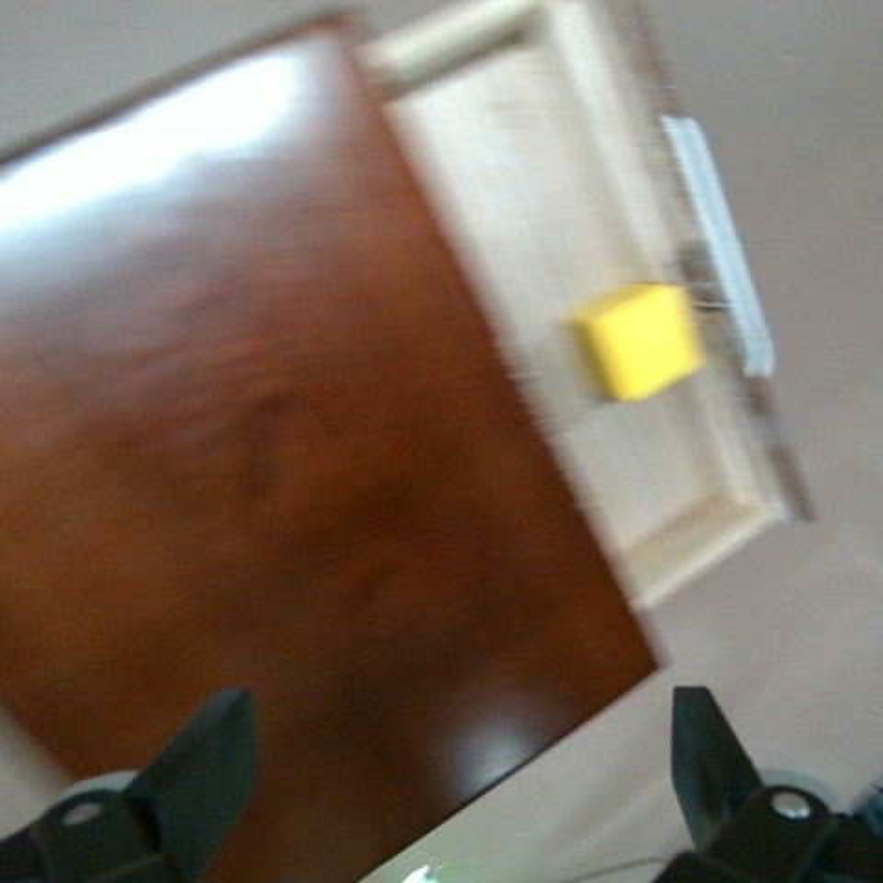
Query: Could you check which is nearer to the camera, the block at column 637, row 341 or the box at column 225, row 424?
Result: the box
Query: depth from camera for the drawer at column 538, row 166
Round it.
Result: 40 centimetres
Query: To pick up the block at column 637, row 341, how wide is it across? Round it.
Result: 7 centimetres
